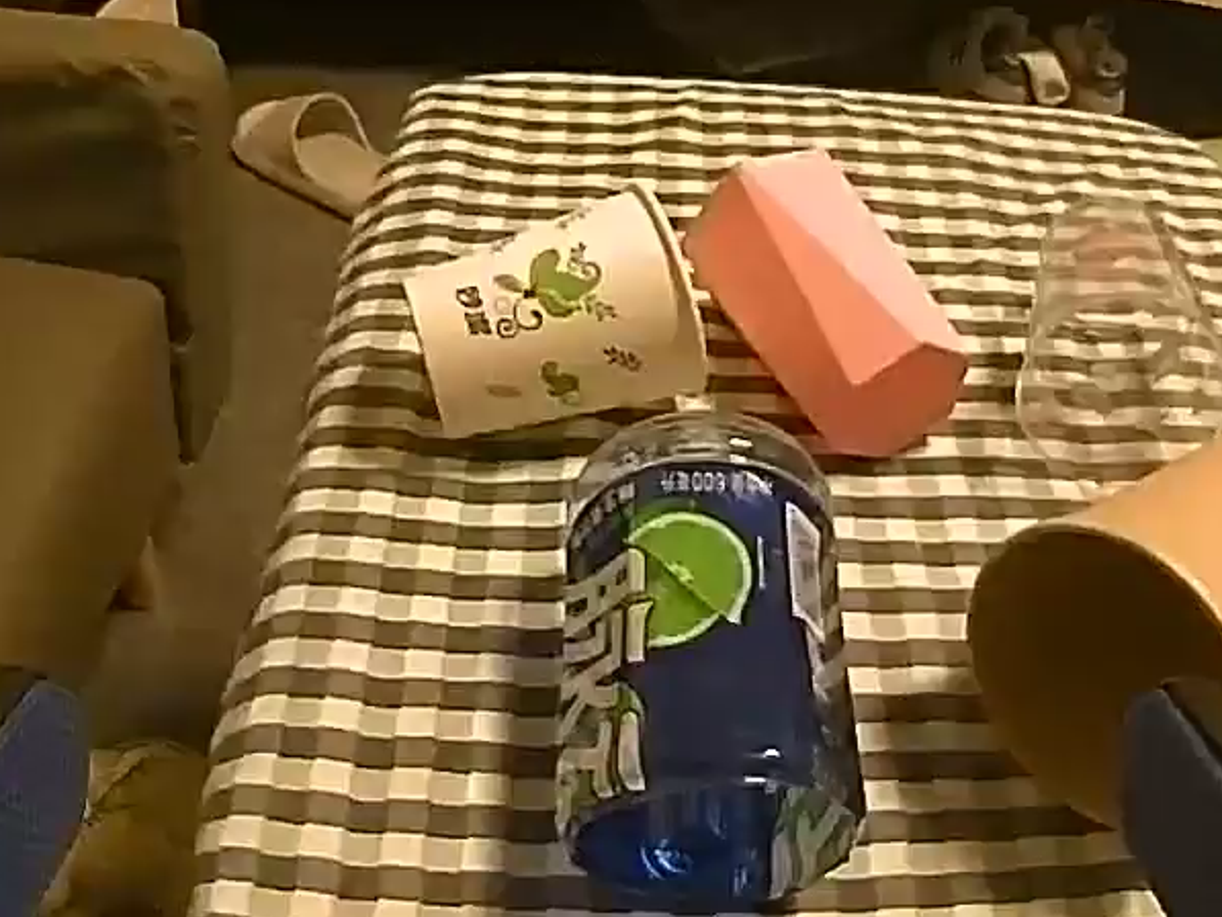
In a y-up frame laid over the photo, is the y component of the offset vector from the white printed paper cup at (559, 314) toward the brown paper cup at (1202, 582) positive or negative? negative
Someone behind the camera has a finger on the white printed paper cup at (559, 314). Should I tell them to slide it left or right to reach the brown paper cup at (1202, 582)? right
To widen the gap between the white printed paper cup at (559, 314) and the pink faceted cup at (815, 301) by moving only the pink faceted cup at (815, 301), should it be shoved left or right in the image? right
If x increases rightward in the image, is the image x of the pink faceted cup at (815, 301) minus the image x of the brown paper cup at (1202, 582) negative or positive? negative
